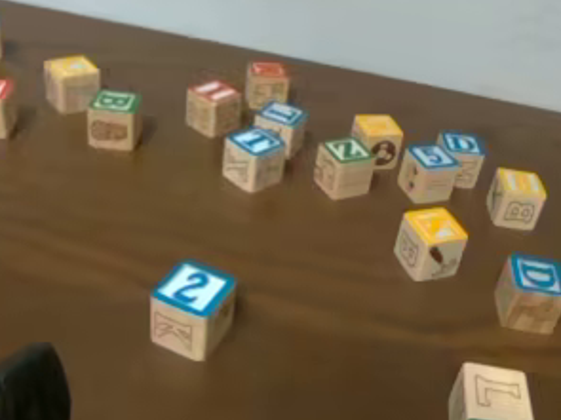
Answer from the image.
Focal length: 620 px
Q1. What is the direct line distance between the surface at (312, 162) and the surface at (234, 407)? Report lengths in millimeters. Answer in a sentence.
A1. Between the surface at (312, 162) and the surface at (234, 407), the distance is 214 millimeters.

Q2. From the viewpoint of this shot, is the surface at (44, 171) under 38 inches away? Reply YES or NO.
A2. YES

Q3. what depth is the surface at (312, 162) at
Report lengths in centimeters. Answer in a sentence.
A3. In this image, the depth of the surface at (312, 162) is roughly 45.6 centimeters.

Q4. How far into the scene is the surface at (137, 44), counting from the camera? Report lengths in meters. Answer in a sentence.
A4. The surface at (137, 44) sits 0.589 meters from the camera.

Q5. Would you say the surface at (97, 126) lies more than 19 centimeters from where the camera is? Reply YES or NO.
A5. YES

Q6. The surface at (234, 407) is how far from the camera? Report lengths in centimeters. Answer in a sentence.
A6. The camera sees the surface at (234, 407) at a depth of 28.7 centimeters.

